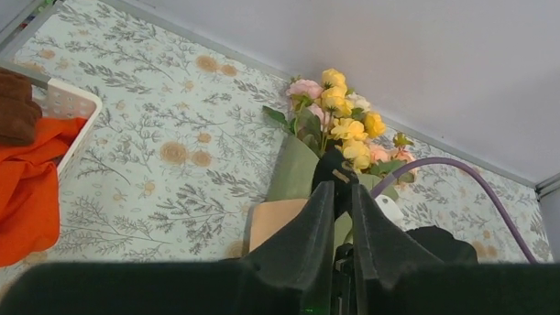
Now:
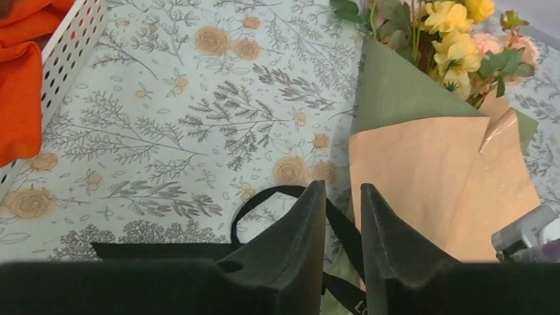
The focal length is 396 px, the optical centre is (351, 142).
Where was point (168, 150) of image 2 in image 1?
[140, 241]
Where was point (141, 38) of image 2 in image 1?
[117, 153]
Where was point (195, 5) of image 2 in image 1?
[160, 125]
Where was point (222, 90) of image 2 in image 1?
[183, 191]
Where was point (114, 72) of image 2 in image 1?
[95, 181]
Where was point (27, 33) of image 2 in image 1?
[46, 155]
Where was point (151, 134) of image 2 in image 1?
[126, 228]
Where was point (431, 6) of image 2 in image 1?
[337, 121]
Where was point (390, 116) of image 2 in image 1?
hidden
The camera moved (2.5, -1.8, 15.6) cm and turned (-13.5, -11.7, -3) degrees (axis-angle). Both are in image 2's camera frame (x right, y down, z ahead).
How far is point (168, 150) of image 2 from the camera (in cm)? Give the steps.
Match in image 1: (140, 241)
Lens distortion: small
With the camera's turn undone = (140, 241) rotated by (13.5, 11.7, 3) degrees = (237, 134)
Shift in x = 237 − 168 = 69 px
Pixels from centre = 237 − 351 = -114 px
Depth = (focal length × move right − pixels from centre × move ahead) ÷ shift = (396 × 2.5 − (-114) × 15.6) ÷ 69 = (990 − (-1778.4)) ÷ 69 = 2768.4 ÷ 69 = 40.1 cm
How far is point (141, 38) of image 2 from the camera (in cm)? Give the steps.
Match in image 1: (117, 153)
Lens distortion: small
With the camera's turn undone = (117, 153) rotated by (13.5, 11.7, 3) degrees = (214, 52)
Shift in x = 214 − 141 = 73 px
Pixels from centre = 214 − 351 = -137 px
Depth = (focal length × move right − pixels from centre × move ahead) ÷ shift = (396 × 2.5 − (-137) × 15.6) ÷ 73 = (990 − (-2137.2)) ÷ 73 = 3127.2 ÷ 73 = 42.8 cm
